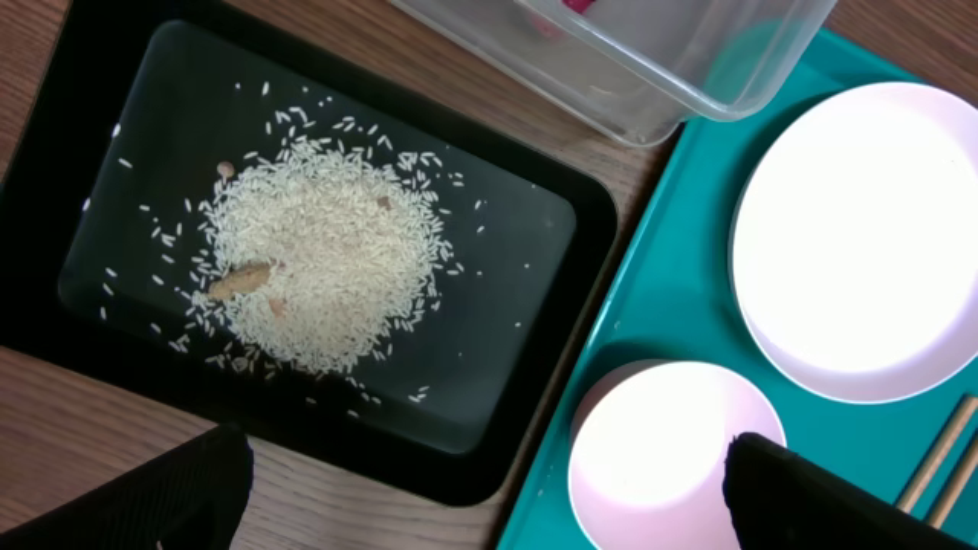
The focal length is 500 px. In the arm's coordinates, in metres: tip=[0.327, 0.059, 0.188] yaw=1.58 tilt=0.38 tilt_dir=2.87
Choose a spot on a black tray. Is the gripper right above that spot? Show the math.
Black tray: at (436, 448)
Going straight down, the gripper lands at: (450, 305)
Gap right in the picture ≈ -0.008 m
Gap up in the picture ≈ -0.086 m
Picture right, in the arm's axes = (cos(yaw), sin(yaw)) = (cos(1.58), sin(1.58)) = (-0.009, 1.000)
Picture up, in the arm's axes = (-sin(yaw), cos(yaw)) = (-1.000, -0.009)
Move = gap right × picture right + gap up × picture up = -0.008 × (-0.009, 1.000) + (-0.086) × (-1.000, -0.009) = (0.086, -0.007) m
Goal = tip + move = (0.327, 0.059) + (0.086, -0.007) = (0.413, 0.052) m
Length of the move = √(0.086² + (-0.007)²) = 0.086 m
Lined up (within 0.02 m)? 0.086 ≥ 0.02, so no
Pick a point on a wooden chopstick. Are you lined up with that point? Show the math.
Wooden chopstick: at (928, 472)
Going straight down, the gripper lands at: (450, 305)
Gap right in the picture ≈ 0.314 m
Gap up in the picture ≈ -0.112 m
Picture right, in the arm's axes = (cos(yaw), sin(yaw)) = (cos(1.58), sin(1.58)) = (-0.009, 1.000)
Picture up, in the arm's axes = (-sin(yaw), cos(yaw)) = (-1.000, -0.009)
Move = gap right × picture right + gap up × picture up = 0.314 × (-0.009, 1.000) + (-0.112) × (-1.000, -0.009) = (0.109, 0.315) m
Goal = tip + move = (0.327, 0.059) + (0.109, 0.315) = (0.436, 0.374) m
Length of the move = √(0.109² + 0.315²) = 0.333 m
Lined up (within 0.02 m)? 0.333 ≥ 0.02, so no
